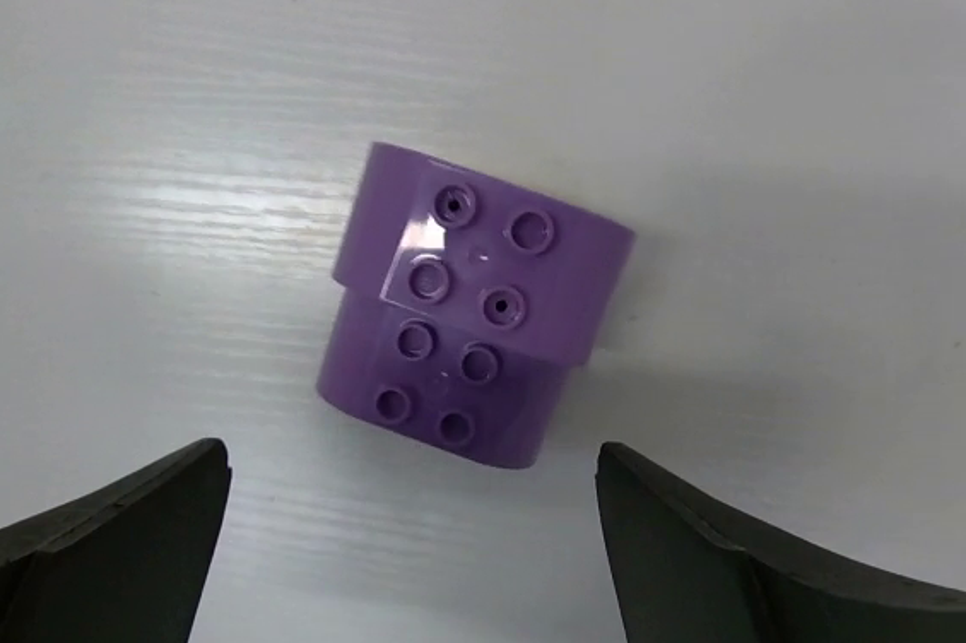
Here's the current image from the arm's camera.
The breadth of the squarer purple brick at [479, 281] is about 5.9 centimetres.
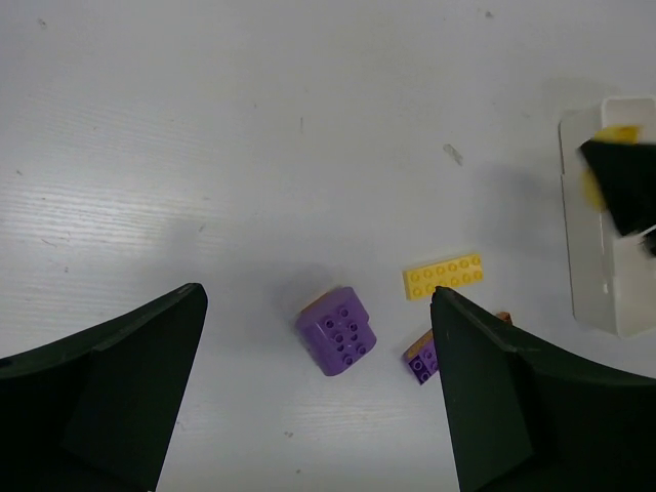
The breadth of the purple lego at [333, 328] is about 6.2 centimetres.
